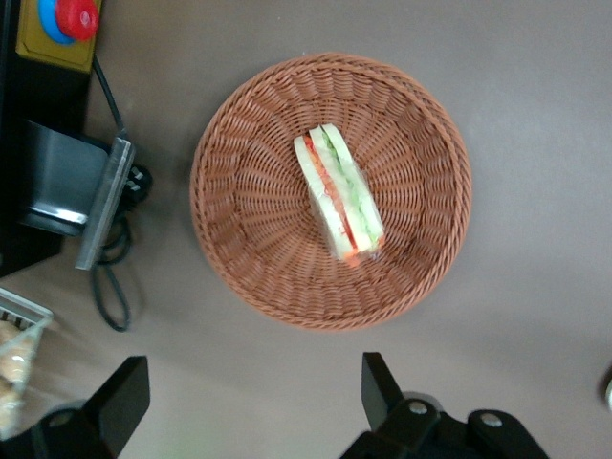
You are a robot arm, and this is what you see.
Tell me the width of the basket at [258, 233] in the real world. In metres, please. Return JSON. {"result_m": 0.290}
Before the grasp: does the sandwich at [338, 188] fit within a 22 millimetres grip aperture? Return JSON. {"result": false}
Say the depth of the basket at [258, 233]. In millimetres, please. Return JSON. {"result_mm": 445}
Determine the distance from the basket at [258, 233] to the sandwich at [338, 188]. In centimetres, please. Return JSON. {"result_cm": 13.9}
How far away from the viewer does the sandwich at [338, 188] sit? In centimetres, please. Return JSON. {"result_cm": 34.5}
